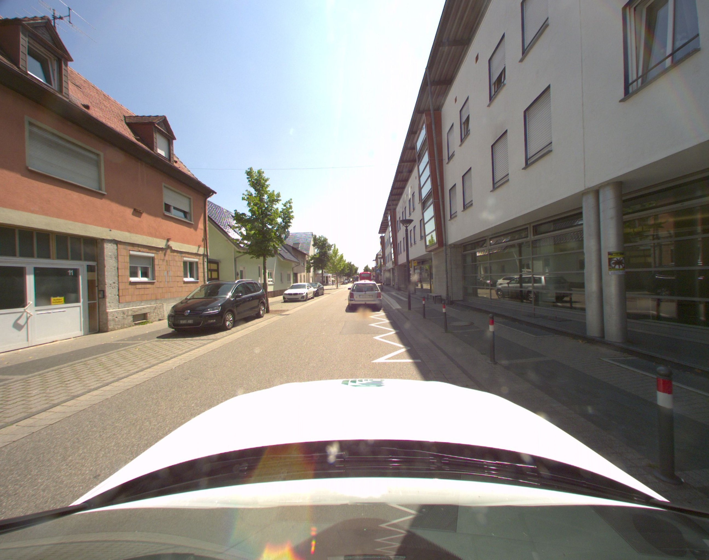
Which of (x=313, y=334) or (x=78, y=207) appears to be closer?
(x=313, y=334)

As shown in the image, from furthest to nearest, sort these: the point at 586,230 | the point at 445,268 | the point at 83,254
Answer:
the point at 445,268
the point at 83,254
the point at 586,230

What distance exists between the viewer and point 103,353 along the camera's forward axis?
20.4ft

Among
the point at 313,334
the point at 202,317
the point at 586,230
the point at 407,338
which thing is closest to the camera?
the point at 586,230

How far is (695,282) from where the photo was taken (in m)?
5.26

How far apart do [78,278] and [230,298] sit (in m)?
4.70

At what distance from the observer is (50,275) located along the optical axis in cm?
791

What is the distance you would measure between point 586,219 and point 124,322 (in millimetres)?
14406

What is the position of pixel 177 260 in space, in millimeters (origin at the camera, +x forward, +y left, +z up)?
(13090, 8979, 853)

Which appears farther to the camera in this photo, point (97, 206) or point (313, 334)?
point (97, 206)

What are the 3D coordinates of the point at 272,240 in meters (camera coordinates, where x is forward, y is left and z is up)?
(14.50, 4.76, 2.02)

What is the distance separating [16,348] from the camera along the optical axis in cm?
705

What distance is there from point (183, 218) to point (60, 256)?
614cm

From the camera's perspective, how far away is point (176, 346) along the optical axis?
6.79 metres

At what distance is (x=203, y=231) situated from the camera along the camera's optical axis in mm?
15371

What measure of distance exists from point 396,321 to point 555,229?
19.3 feet

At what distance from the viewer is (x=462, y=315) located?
984 cm

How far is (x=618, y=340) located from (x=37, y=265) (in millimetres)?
14205

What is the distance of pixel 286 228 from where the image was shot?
48.0ft

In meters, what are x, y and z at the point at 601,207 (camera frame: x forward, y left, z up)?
(4.92, -4.48, 1.29)

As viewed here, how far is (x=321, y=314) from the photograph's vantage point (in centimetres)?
1205

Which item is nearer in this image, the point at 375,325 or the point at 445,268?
the point at 375,325

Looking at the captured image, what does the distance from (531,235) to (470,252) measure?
13.5 feet
